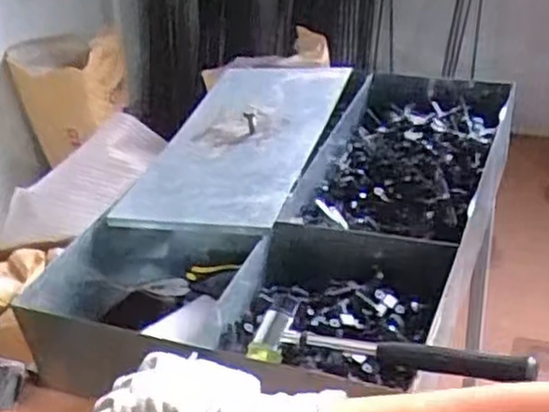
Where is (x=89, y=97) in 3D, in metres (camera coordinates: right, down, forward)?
(-0.564, -0.329, 2.238)

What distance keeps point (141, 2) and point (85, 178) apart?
28.19 inches

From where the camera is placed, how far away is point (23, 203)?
2151 millimetres

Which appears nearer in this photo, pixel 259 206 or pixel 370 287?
pixel 370 287

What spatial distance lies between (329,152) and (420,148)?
0.123 metres

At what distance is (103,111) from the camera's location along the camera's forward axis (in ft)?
7.578

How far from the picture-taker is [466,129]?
0.978 m

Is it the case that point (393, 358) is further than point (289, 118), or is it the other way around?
point (289, 118)

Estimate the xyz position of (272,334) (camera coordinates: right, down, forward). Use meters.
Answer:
(-0.002, 0.123, 0.683)

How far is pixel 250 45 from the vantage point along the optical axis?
2760 mm

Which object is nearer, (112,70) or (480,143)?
(480,143)

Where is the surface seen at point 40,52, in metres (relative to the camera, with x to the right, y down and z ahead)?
(-0.800, -0.523, 2.528)

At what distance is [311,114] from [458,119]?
0.201 metres

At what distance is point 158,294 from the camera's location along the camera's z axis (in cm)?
87.3

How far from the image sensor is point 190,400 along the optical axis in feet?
1.301

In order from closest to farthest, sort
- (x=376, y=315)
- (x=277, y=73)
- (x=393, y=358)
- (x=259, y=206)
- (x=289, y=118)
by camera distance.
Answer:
(x=393, y=358)
(x=376, y=315)
(x=259, y=206)
(x=289, y=118)
(x=277, y=73)

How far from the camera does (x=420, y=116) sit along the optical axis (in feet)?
3.291

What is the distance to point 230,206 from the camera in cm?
81.6

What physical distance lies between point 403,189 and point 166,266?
1.017ft

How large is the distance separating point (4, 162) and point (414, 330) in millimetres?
2028

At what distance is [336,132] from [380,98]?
116 millimetres

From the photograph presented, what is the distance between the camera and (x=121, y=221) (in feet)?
2.710

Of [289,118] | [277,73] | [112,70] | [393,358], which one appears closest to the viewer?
[393,358]
